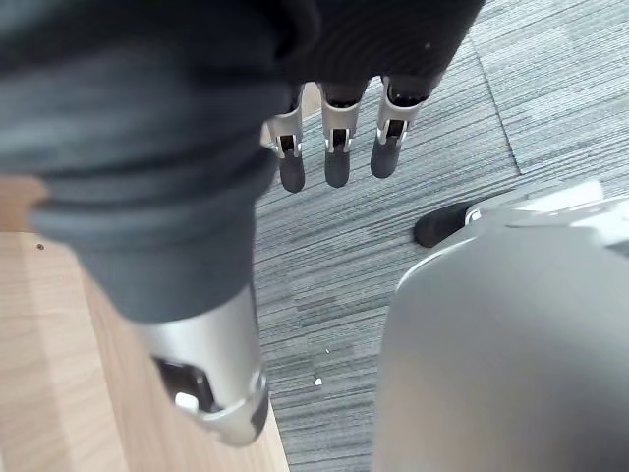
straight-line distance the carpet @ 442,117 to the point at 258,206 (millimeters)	402
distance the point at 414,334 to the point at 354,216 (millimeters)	490
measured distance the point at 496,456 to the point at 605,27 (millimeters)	721
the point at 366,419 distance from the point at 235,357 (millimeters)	620
